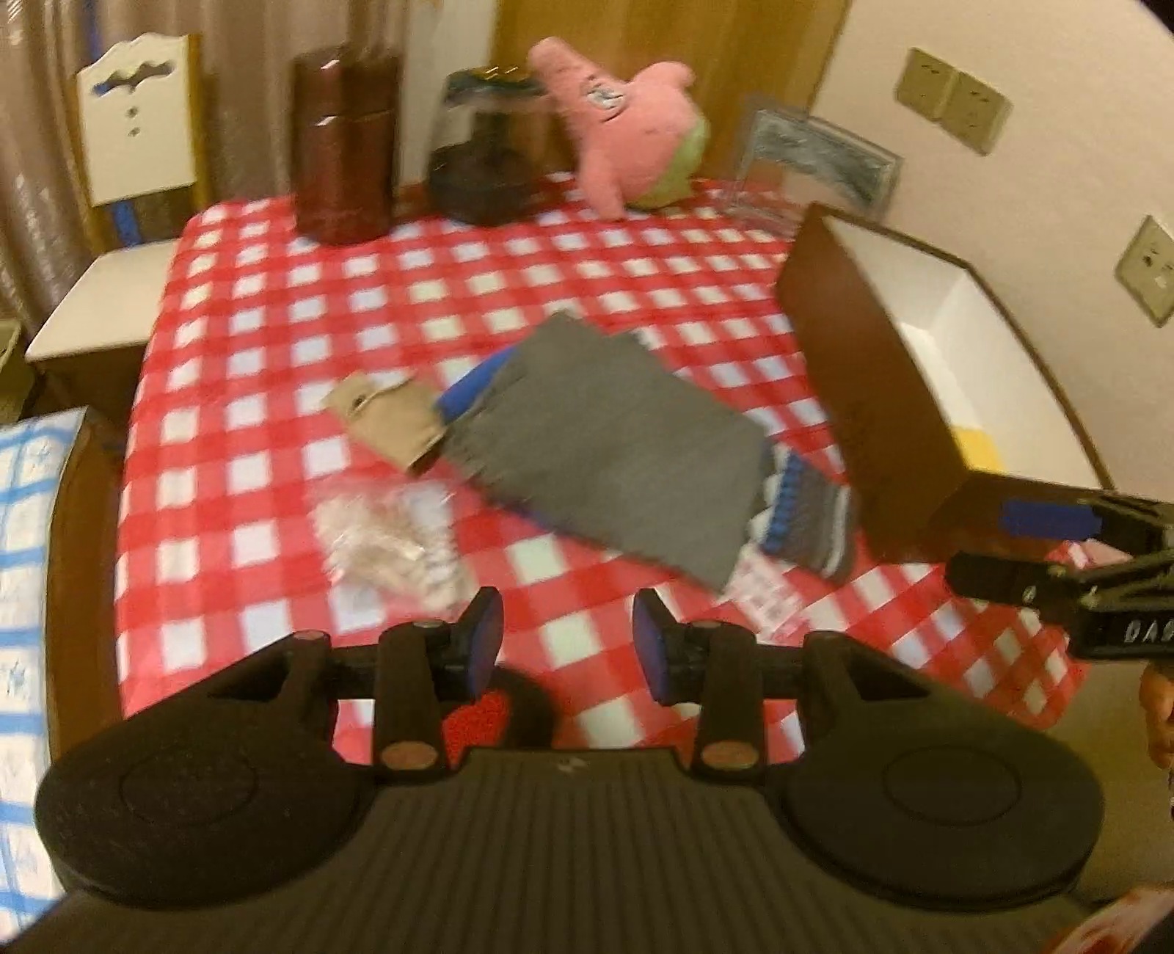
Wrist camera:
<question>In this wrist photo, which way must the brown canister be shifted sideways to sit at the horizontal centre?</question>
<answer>Right</answer>
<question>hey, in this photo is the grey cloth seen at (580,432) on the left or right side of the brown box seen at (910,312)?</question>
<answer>Left</answer>
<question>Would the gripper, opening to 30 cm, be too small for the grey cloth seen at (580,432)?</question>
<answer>No</answer>
